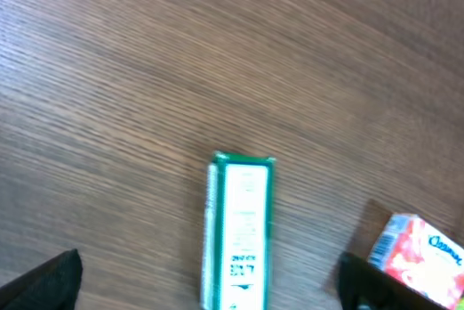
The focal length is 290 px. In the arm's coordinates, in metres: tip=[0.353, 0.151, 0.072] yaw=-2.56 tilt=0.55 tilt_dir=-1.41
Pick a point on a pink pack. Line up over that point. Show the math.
Pink pack: at (416, 254)
Where the gripper would land: (176, 225)
Offset right in the image ≈ 0.149 m
Offset up in the image ≈ -0.019 m
Image right, in the arm's axes = (cos(yaw), sin(yaw)) = (cos(-2.56), sin(-2.56)) = (-0.836, -0.549)
Image up, in the arm's axes = (-sin(yaw), cos(yaw)) = (0.549, -0.836)
Move = offset right × image right + offset up × image up = 0.149 × (-0.836, -0.549) + (-0.019) × (0.549, -0.836) = (-0.135, -0.066) m
Target = tip + move = (0.353, 0.151) + (-0.135, -0.066) = (0.218, 0.085) m
Distance to move = √((-0.135)² + (-0.066)²) = 0.150 m
Lined up to begin with (within 0.02 m)? 0.150 ≥ 0.02, so no
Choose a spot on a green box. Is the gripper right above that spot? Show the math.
Green box: at (236, 261)
Where the gripper would land: (176, 225)
Offset right in the image ≈ 0.025 m
Offset up in the image ≈ -0.013 m
Image right, in the arm's axes = (cos(yaw), sin(yaw)) = (cos(-2.56), sin(-2.56)) = (-0.836, -0.549)
Image up, in the arm's axes = (-sin(yaw), cos(yaw)) = (0.549, -0.836)
Move = offset right × image right + offset up × image up = 0.025 × (-0.836, -0.549) + (-0.013) × (0.549, -0.836) = (-0.028, -0.003) m
Target = tip + move = (0.353, 0.151) + (-0.028, -0.003) = (0.325, 0.148) m
Distance to move = √((-0.028)² + (-0.003)²) = 0.028 m
Lined up (within 0.02 m)? 0.028 ≥ 0.02, so no
